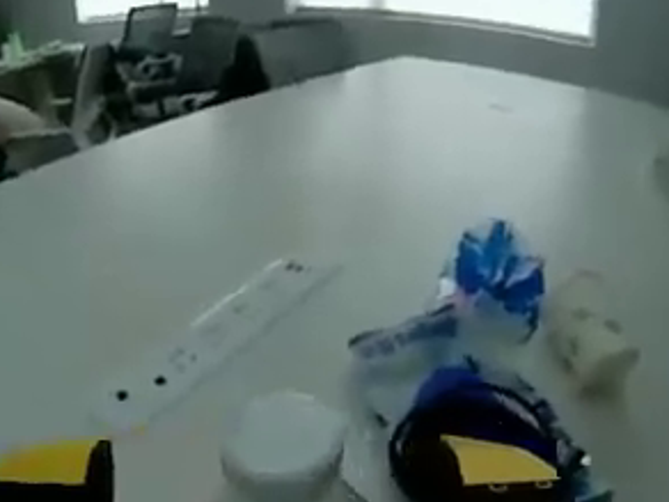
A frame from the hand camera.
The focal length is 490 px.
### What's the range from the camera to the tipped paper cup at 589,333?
It's 348 mm away.

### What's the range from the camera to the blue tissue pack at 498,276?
It's 447 mm away.

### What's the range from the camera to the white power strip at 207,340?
It's 412 mm away.

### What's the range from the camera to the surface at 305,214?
It's 592 mm away.

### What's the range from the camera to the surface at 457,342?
It's 377 mm away.

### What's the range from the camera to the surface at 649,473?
It's 273 mm away.

